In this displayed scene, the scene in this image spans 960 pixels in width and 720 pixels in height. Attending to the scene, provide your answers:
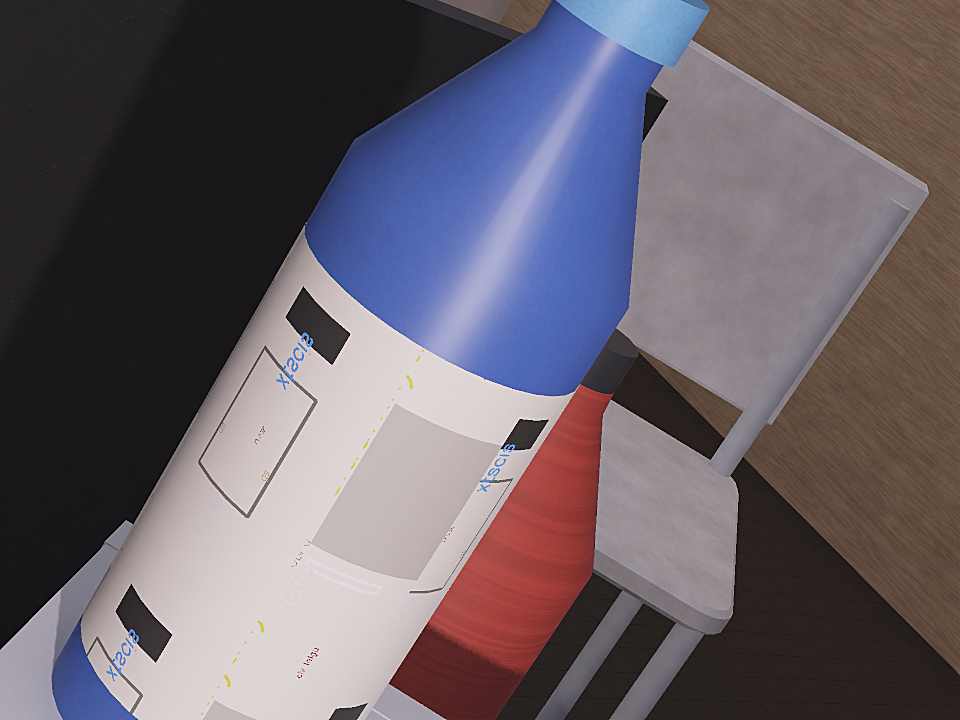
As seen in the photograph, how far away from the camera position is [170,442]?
35.66 inches

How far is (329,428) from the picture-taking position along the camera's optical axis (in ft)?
1.318

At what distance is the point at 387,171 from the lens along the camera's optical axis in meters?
0.397

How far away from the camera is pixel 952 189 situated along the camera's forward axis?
12.322 ft

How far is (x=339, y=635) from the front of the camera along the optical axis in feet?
1.374

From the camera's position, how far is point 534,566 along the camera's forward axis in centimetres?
69.7

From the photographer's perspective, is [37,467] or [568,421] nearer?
[568,421]

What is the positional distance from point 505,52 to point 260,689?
0.141 metres

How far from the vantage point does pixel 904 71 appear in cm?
387.9

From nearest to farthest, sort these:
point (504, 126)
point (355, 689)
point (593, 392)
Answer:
point (504, 126) < point (355, 689) < point (593, 392)

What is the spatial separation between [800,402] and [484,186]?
3.584 meters

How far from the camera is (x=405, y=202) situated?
0.392 meters

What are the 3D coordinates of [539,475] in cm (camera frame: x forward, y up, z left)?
(69.7, -4.0, -2.1)

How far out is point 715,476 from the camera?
224.6cm

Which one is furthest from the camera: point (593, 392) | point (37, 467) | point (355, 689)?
point (37, 467)

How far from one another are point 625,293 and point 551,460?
0.290m

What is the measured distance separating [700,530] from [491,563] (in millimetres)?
1401

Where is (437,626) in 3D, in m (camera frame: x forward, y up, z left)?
(0.700, -0.092, 0.015)

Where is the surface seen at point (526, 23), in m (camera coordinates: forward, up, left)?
(4.651, 0.775, -0.107)

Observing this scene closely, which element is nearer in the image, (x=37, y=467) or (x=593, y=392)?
(x=593, y=392)

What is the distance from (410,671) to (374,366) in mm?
328

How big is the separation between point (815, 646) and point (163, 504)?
298.3cm
